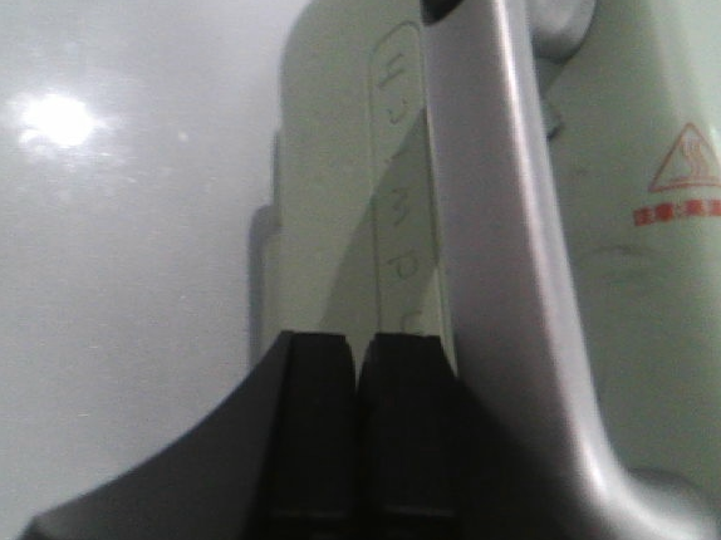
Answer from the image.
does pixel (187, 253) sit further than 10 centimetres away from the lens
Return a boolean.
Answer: True
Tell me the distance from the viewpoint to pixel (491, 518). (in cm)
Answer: 7.3 centimetres
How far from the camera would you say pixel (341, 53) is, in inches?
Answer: 7.9 inches
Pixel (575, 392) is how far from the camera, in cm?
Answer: 9.0 centimetres
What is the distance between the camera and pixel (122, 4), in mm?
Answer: 348 millimetres
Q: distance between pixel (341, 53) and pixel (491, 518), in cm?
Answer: 16.5 centimetres
